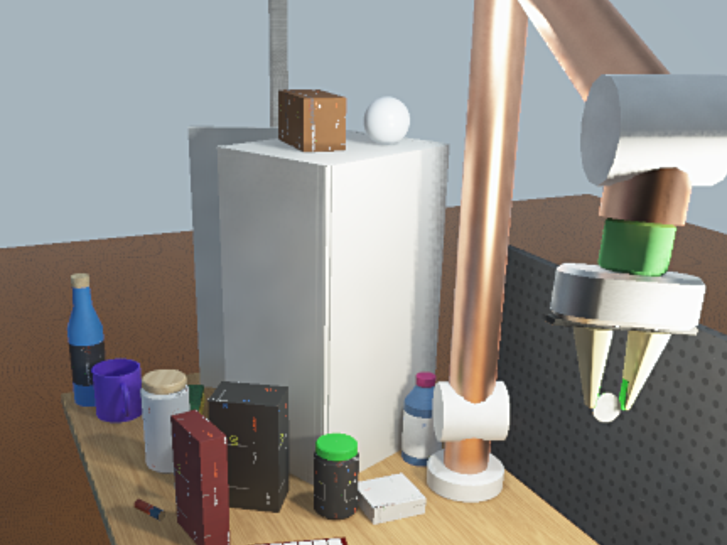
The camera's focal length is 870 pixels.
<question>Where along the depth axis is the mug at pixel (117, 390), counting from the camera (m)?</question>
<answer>approx. 1.42 m</answer>
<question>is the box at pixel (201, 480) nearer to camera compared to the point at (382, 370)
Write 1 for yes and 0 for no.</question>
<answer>1</answer>
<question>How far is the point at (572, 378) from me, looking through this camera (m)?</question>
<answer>approx. 1.55 m</answer>
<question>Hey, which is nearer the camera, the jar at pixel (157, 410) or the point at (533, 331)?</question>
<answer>the jar at pixel (157, 410)</answer>
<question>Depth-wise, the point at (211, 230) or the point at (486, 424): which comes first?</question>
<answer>the point at (486, 424)</answer>
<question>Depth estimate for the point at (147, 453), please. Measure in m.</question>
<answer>approx. 1.28 m</answer>
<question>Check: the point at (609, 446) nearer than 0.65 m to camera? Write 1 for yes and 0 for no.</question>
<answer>0</answer>
